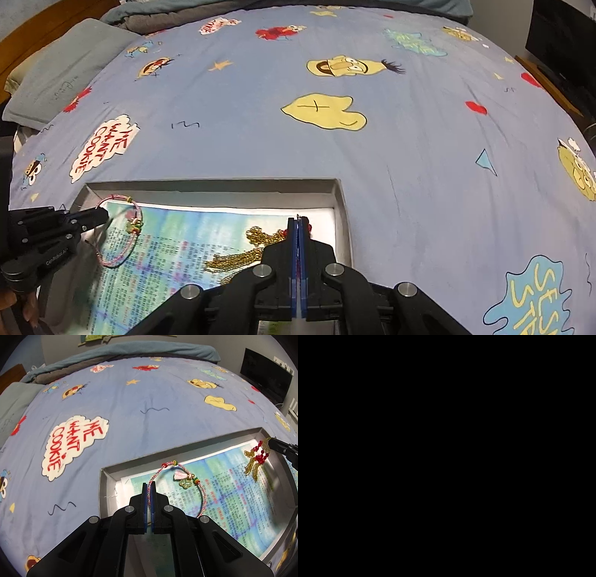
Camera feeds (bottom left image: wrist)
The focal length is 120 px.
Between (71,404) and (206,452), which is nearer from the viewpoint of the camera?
(206,452)

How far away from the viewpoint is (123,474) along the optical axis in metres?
0.13

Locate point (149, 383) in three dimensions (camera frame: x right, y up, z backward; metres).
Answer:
(0.000, 0.219, -0.303)

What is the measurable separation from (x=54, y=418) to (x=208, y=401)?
0.42 metres

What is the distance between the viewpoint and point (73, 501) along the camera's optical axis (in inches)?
4.81

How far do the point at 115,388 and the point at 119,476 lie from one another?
0.29 meters

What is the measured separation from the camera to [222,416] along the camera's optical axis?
0.21m

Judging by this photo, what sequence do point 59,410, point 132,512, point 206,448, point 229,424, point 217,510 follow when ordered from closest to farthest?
point 132,512, point 217,510, point 206,448, point 229,424, point 59,410

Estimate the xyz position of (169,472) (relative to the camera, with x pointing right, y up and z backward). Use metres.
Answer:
(0.025, -0.022, -0.143)

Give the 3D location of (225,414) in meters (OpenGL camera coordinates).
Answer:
(0.175, 0.095, -0.213)

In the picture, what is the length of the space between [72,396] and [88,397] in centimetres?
10.3

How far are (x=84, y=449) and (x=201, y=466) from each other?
0.584ft

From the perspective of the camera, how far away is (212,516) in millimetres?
108

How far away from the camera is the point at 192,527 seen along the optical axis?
0.06 m

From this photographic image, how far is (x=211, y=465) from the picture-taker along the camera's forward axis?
14.5 cm

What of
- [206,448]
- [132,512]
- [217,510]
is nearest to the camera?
[132,512]

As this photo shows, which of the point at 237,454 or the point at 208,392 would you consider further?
the point at 208,392

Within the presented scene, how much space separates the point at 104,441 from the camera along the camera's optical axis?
17.6 cm

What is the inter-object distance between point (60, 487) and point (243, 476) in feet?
0.91

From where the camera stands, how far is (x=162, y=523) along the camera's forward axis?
0.07m

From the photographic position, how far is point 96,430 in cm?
19.3

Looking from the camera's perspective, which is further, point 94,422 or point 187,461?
point 94,422

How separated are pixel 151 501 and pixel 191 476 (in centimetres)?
6.9
